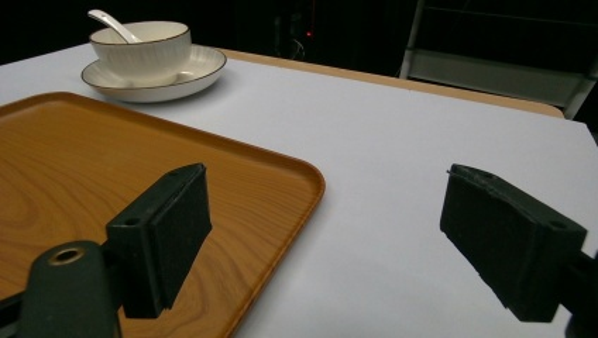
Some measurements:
For the tray @ [106, 162] versus the bowl @ [141, 45], the deeper object is the bowl.
Of the two, pixel [241, 268] and pixel [567, 262], the farther is pixel [241, 268].
Looking through the camera, pixel [356, 148] is about 0.303 m away.
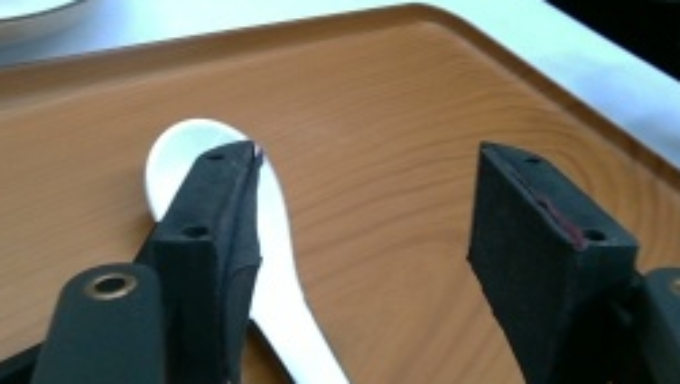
For the spoon @ [304, 355] versus pixel [377, 55], the deeper object is pixel [377, 55].
Of the two, pixel [600, 258] and pixel [307, 225], the farther is pixel [307, 225].
Looking through the camera, pixel [277, 366] is about 0.199 m away.
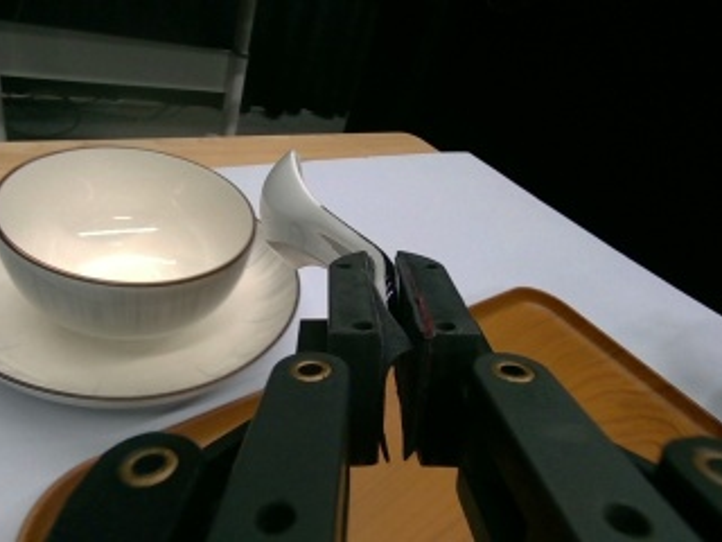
For pixel [689, 346] versus pixel [626, 403], the deeper object is pixel [689, 346].
Of the two, pixel [371, 400] and pixel [303, 504], the farther is pixel [371, 400].
Looking through the camera, pixel [490, 464] is about 0.068 m away.
